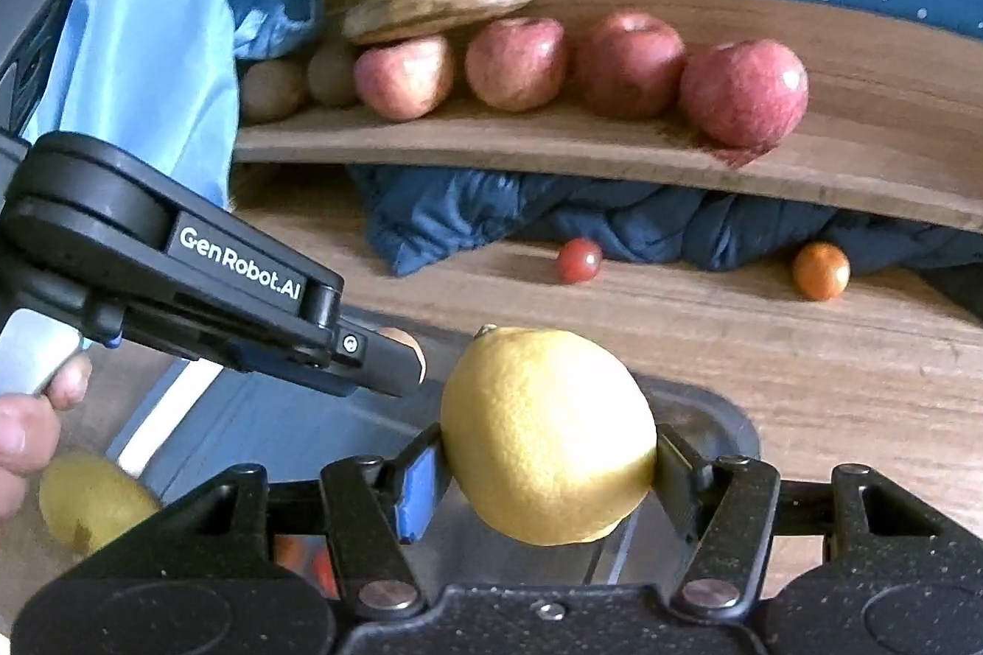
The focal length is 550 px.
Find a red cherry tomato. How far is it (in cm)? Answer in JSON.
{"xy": [578, 262], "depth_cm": 30.2}
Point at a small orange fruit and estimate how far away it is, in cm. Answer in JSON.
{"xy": [820, 265], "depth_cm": 27.2}
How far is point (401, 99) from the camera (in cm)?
31.7
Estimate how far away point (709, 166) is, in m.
0.269
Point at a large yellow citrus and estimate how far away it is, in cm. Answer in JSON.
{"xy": [545, 421], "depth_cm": 11.4}
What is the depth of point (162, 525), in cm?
6.0
